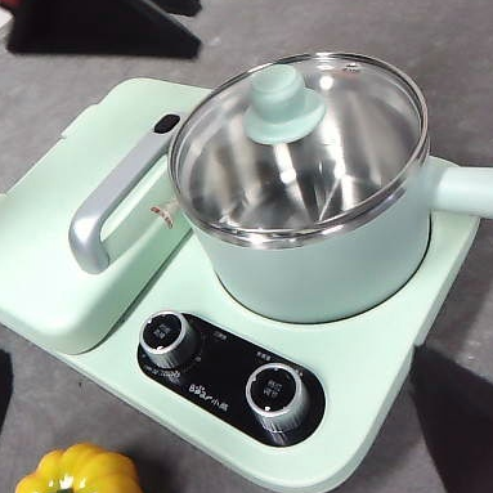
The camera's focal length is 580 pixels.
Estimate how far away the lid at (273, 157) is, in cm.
34.1
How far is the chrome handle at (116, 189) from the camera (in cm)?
42.1
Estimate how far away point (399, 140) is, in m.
0.338
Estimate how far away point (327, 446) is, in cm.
31.8
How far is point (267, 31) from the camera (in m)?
0.704
